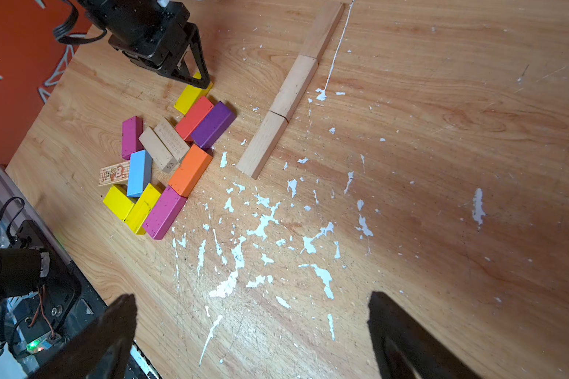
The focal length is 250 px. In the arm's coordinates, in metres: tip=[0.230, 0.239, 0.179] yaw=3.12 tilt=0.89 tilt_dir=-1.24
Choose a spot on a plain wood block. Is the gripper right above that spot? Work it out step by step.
Plain wood block: pixel (254, 158)
Where the gripper would land: (321, 282)
Offset right in the picture ≈ -0.063 m
Offset up in the picture ≈ 0.122 m
Picture right, in the arm's axes = (cos(yaw), sin(yaw)) = (cos(3.12), sin(3.12)) = (-1.000, 0.022)
Picture up, in the arm's axes = (-sin(yaw), cos(yaw)) = (-0.022, -1.000)
Move = offset right * picture right + offset up * picture up = -0.063 * (-1.000, 0.022) + 0.122 * (-0.022, -1.000) = (0.060, -0.123) m
Target = tip + move = (0.230, 0.239) + (0.060, -0.123) = (0.290, 0.116) m
Distance to move = sqrt(0.060^2 + (-0.123)^2) = 0.137 m
Lined up (within 0.02 m)? 0.137 >= 0.02, so no
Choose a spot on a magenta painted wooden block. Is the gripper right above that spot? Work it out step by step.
Magenta painted wooden block: pixel (168, 206)
Where the gripper would land: (321, 282)
Offset right in the picture ≈ -0.180 m
Offset up in the picture ≈ 0.079 m
Picture right, in the arm's axes = (cos(yaw), sin(yaw)) = (cos(3.12), sin(3.12)) = (-1.000, 0.022)
Picture up, in the arm's axes = (-sin(yaw), cos(yaw)) = (-0.022, -1.000)
Move = offset right * picture right + offset up * picture up = -0.180 * (-1.000, 0.022) + 0.079 * (-0.022, -1.000) = (0.178, -0.083) m
Target = tip + move = (0.230, 0.239) + (0.178, -0.083) = (0.408, 0.156) m
Distance to move = sqrt(0.178^2 + (-0.083)^2) = 0.196 m
Lined up (within 0.02 m)? 0.196 >= 0.02, so no
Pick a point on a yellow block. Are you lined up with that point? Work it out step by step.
Yellow block: pixel (149, 198)
Where the gripper would land: (321, 282)
Offset right in the picture ≈ -0.215 m
Offset up in the picture ≈ 0.091 m
Picture right, in the arm's axes = (cos(yaw), sin(yaw)) = (cos(3.12), sin(3.12)) = (-1.000, 0.022)
Picture up, in the arm's axes = (-sin(yaw), cos(yaw)) = (-0.022, -1.000)
Move = offset right * picture right + offset up * picture up = -0.215 * (-1.000, 0.022) + 0.091 * (-0.022, -1.000) = (0.213, -0.096) m
Target = tip + move = (0.230, 0.239) + (0.213, -0.096) = (0.443, 0.143) m
Distance to move = sqrt(0.213^2 + (-0.096)^2) = 0.234 m
Lined up (within 0.02 m)? 0.234 >= 0.02, so no
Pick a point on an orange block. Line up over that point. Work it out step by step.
Orange block: pixel (188, 174)
Where the gripper would land: (321, 282)
Offset right in the picture ≈ -0.154 m
Offset up in the picture ≈ 0.115 m
Picture right, in the arm's axes = (cos(yaw), sin(yaw)) = (cos(3.12), sin(3.12)) = (-1.000, 0.022)
Picture up, in the arm's axes = (-sin(yaw), cos(yaw)) = (-0.022, -1.000)
Move = offset right * picture right + offset up * picture up = -0.154 * (-1.000, 0.022) + 0.115 * (-0.022, -1.000) = (0.151, -0.118) m
Target = tip + move = (0.230, 0.239) + (0.151, -0.118) = (0.381, 0.121) m
Distance to move = sqrt(0.151^2 + (-0.118)^2) = 0.192 m
Lined up already (within 0.02 m)? 0.192 >= 0.02, so no
